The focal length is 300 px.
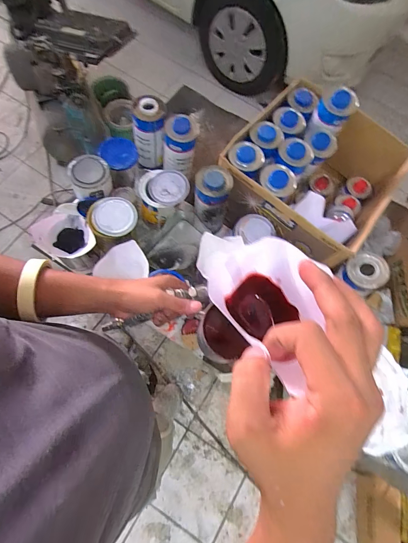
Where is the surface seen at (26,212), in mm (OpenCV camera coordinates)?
(-993, -331, 1625)

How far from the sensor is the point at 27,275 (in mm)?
393

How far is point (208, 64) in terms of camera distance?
2144 millimetres

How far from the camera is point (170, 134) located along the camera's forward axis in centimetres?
72.1

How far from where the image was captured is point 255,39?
5.926 feet

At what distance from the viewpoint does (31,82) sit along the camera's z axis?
49.90 inches

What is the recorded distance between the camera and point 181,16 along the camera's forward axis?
76.13 inches

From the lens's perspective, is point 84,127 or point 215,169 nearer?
point 215,169

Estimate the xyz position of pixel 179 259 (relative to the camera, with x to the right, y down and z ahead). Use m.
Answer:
(-0.068, -0.034, 0.809)

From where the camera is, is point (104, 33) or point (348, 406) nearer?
point (348, 406)

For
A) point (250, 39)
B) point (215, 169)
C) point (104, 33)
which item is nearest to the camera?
point (215, 169)

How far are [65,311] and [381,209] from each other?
713 millimetres

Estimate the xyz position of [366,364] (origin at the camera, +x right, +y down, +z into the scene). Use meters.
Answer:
(0.098, 0.056, 0.184)

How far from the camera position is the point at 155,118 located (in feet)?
2.396

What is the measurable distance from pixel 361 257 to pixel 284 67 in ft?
5.923

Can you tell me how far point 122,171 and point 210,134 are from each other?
0.437 metres

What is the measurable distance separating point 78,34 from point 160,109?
1.357ft

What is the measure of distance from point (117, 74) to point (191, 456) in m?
2.257

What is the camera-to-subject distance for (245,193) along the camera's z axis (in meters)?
0.720

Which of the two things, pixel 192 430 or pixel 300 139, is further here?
pixel 192 430

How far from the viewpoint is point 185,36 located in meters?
2.058

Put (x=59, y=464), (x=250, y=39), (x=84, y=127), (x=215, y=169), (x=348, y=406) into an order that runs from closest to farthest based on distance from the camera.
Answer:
(x=348, y=406) → (x=59, y=464) → (x=215, y=169) → (x=84, y=127) → (x=250, y=39)

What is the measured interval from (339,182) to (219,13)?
4.976 ft
